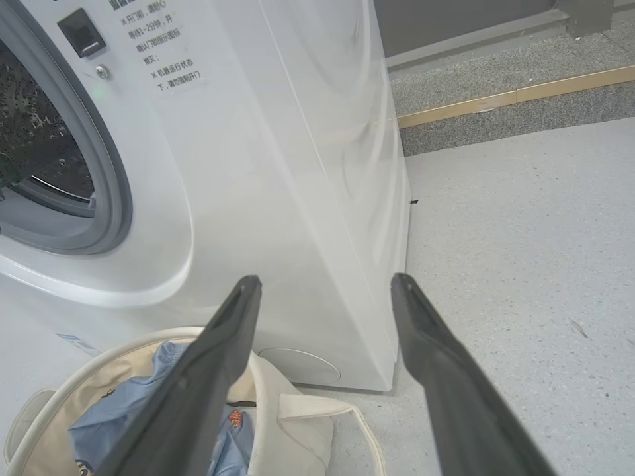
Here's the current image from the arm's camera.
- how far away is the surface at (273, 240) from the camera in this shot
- Roughly 254 mm from the viewpoint.
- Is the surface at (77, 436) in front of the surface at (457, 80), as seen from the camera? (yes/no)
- yes
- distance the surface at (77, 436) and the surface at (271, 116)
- 386 mm or so.
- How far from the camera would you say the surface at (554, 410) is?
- 370 mm, roughly.
